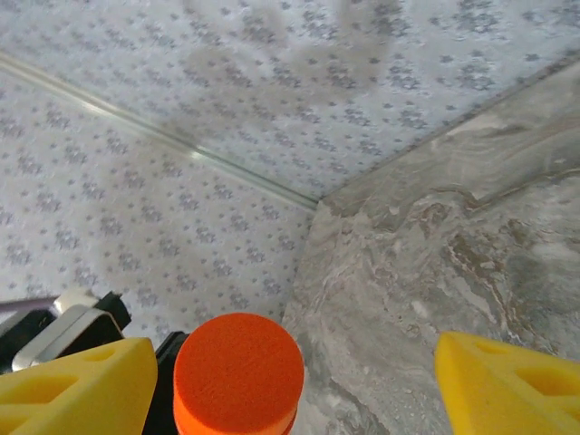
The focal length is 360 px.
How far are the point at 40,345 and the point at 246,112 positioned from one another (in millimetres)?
557

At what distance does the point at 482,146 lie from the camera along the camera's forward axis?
1.384 ft

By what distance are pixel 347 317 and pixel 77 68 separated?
707 mm

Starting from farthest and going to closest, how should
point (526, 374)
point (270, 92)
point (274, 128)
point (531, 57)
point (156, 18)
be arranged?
point (274, 128), point (270, 92), point (156, 18), point (531, 57), point (526, 374)

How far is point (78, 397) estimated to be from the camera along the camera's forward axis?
0.207 ft

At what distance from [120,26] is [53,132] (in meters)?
0.348

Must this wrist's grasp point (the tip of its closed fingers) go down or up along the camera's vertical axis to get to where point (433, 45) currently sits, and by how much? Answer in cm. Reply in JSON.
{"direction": "up", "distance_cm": 23.5}

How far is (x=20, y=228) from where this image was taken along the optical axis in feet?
2.324

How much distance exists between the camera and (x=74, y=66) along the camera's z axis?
0.702 meters

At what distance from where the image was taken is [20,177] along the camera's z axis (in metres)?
0.726

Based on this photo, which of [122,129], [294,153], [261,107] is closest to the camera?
[261,107]

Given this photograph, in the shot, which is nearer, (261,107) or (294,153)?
(261,107)

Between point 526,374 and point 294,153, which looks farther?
point 294,153

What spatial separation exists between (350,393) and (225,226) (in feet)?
1.654

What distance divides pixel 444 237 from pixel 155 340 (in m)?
0.626

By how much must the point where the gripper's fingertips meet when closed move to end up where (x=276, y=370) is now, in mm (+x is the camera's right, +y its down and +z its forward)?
(-7, 22, 41)

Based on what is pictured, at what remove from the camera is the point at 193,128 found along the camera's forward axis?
788 mm

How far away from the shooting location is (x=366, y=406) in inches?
16.83

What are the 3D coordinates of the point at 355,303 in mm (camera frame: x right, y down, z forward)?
(99, 131, 543)

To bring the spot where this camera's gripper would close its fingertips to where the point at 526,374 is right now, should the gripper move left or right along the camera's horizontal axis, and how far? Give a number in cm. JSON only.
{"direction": "right", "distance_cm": 4.6}

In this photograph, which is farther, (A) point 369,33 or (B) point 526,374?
(A) point 369,33

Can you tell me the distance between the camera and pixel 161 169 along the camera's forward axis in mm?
828

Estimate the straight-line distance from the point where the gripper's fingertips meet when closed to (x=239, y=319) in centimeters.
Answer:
6.1

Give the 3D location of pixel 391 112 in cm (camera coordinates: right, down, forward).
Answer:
(15.2, -16.0, 53.7)

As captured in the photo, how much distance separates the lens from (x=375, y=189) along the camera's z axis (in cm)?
63.1

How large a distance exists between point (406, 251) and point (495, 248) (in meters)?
0.139

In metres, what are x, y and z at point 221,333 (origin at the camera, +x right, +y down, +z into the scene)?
(-0.028, 0.047, 0.144)
